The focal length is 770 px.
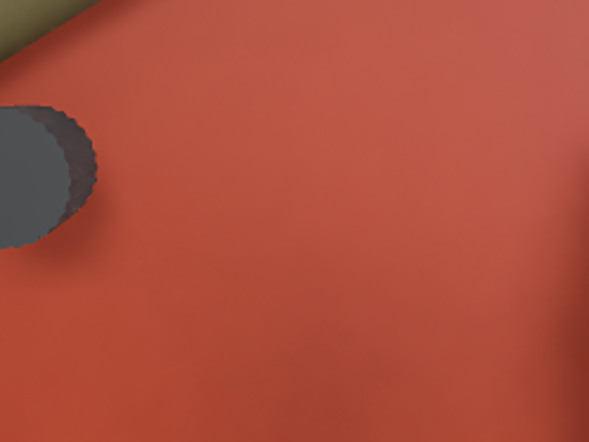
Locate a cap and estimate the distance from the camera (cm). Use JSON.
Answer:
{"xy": [13, 173], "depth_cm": 9.7}

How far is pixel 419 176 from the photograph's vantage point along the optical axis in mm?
122

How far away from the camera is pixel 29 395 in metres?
0.123

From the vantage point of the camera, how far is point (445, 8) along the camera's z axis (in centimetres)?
11.8

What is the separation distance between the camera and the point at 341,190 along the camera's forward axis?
121 millimetres

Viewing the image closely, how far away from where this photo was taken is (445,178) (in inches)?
4.81

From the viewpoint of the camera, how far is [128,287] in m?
0.121

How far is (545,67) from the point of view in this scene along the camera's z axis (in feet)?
0.396

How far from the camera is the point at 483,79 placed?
12.0 cm
